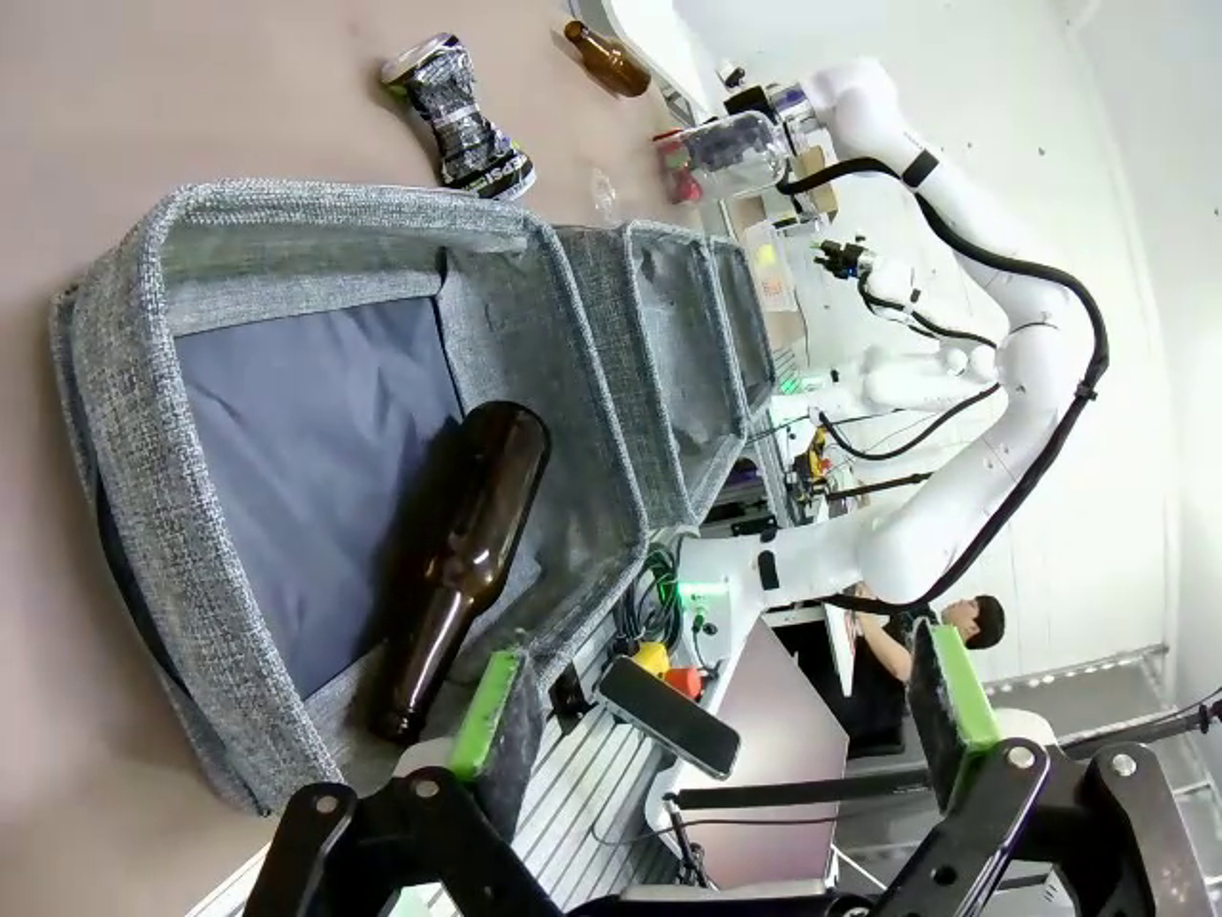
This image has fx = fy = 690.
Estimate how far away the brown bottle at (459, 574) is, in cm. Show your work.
Real size ~ 4.0 cm
Edge pixels: (425, 560), (498, 591)
Apparent size = sqrt((498 - 425)**2 + (591 - 560)**2) = 79 px
Depth = focal length * real size / apparent size = 690 * 4.0 / 79 = 34.9 cm
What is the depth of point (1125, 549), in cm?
341.7
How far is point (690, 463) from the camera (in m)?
0.615
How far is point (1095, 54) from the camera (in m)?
2.492
